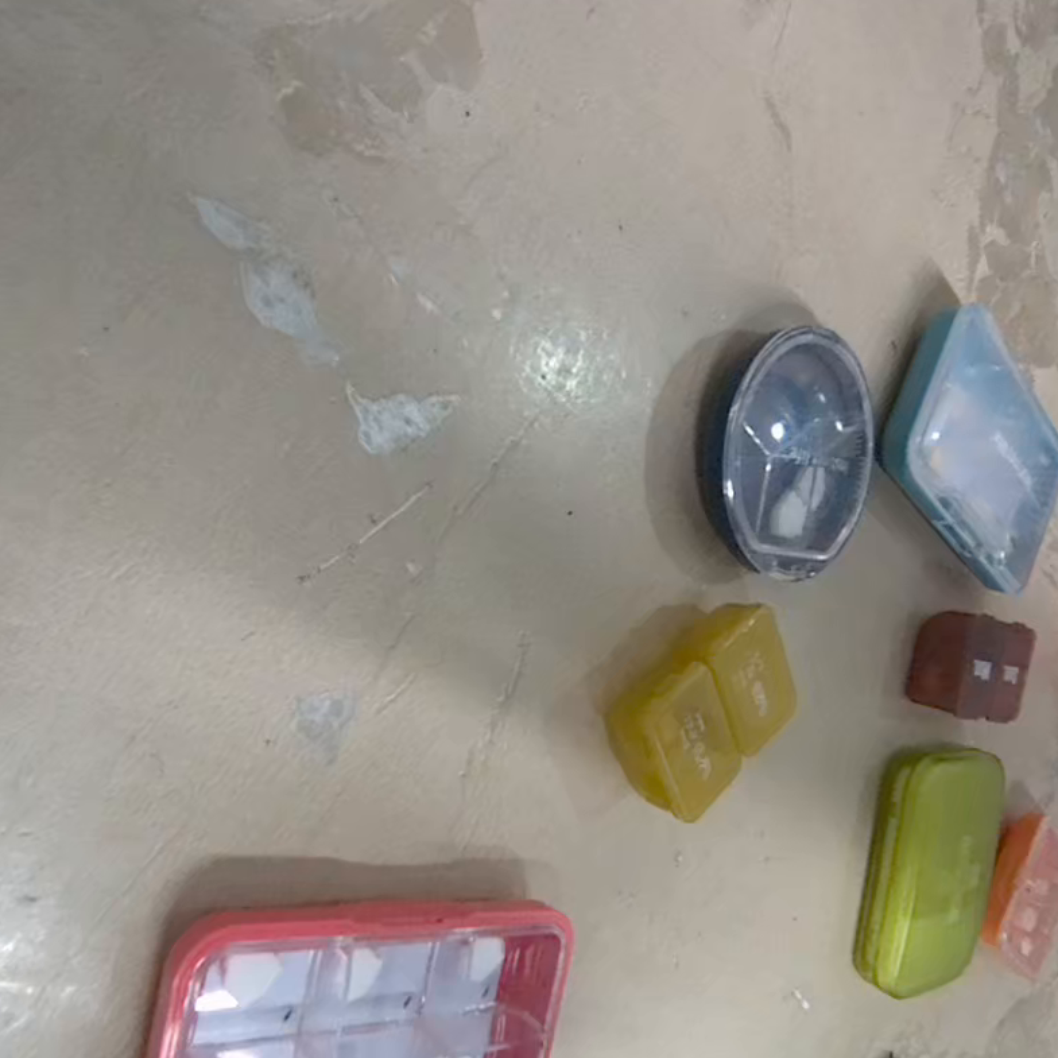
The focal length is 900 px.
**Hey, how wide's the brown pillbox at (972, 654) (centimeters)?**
3.9 cm

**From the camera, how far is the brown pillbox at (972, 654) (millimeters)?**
357 mm

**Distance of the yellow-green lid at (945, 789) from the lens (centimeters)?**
36.8 cm

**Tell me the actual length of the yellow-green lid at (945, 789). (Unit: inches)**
3.8 in

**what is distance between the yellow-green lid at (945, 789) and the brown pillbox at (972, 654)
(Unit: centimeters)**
5.3 cm

